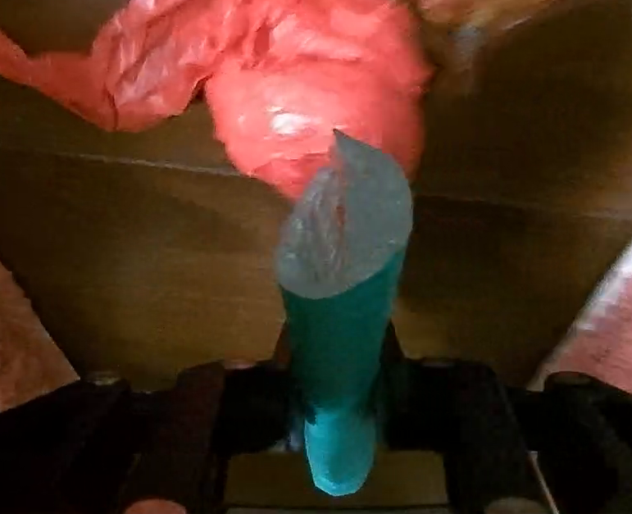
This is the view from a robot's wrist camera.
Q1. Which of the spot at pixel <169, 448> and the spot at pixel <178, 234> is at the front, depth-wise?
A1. the spot at pixel <169, 448>

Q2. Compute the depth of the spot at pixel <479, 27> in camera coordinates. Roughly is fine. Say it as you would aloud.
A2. two hundred twelve millimetres

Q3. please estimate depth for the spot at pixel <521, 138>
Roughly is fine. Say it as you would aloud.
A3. two hundred forty millimetres

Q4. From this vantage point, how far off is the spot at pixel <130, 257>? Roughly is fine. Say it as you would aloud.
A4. two hundred sixty-five millimetres

